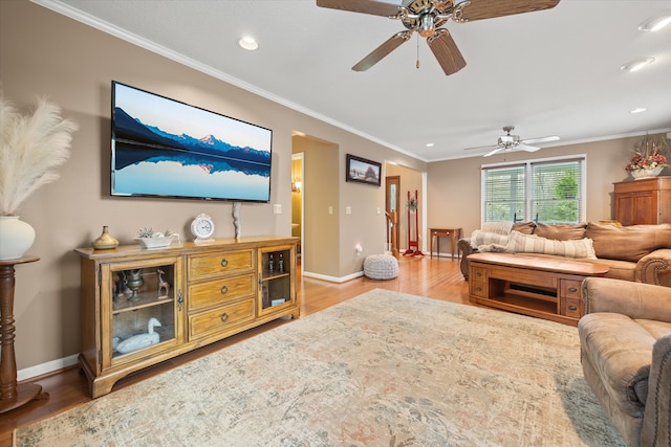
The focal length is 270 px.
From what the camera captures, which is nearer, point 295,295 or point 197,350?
point 197,350

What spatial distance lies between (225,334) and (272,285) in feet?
2.10

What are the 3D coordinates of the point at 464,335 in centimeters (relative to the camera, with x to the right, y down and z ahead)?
(115, 100, 240)

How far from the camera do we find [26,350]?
176 centimetres

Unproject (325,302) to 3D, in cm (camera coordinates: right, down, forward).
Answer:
(-12, 98, 337)

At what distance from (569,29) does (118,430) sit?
3.88m

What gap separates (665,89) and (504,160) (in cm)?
299

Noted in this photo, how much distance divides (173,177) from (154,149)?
0.84 feet

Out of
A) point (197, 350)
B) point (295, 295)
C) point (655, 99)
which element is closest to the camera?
point (197, 350)

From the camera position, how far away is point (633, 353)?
1144 mm

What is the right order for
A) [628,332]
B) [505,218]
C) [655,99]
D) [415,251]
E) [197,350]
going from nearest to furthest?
[628,332]
[197,350]
[655,99]
[505,218]
[415,251]

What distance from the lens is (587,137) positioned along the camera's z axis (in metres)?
5.04

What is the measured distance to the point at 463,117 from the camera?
13.1ft

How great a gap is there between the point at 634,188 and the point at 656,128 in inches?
45.6

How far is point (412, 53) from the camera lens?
7.70 ft

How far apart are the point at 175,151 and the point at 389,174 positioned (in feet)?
21.6

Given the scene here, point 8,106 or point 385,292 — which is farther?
point 385,292

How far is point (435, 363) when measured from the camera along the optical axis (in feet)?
6.38

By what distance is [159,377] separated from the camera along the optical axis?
1794 mm

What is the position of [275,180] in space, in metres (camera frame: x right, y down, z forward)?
(-0.72, -0.51, 3.23)

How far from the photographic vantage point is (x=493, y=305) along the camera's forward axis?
3.13 m

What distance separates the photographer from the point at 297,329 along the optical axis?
2.54m

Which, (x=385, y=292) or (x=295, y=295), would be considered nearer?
(x=295, y=295)
